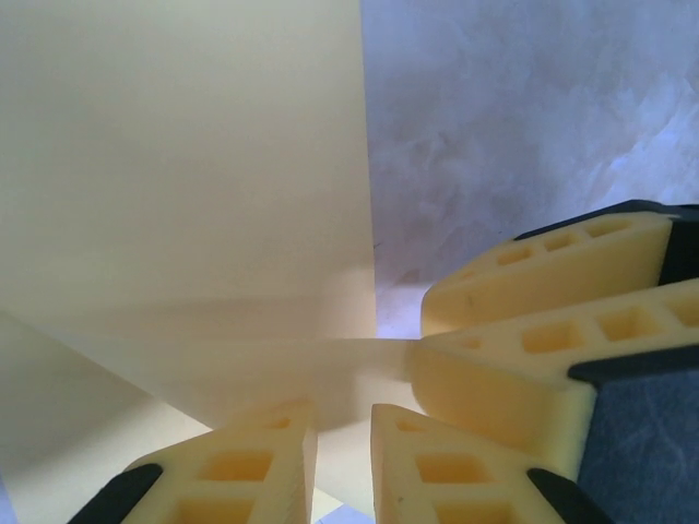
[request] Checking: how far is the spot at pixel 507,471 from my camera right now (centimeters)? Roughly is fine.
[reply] 6
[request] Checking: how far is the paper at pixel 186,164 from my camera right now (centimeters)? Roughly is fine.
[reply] 9
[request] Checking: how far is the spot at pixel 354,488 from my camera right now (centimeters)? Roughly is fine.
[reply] 14
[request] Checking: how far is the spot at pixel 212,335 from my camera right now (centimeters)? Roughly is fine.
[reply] 10
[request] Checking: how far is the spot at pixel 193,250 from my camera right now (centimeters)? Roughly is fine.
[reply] 10
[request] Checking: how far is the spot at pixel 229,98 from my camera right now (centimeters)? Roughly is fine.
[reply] 9
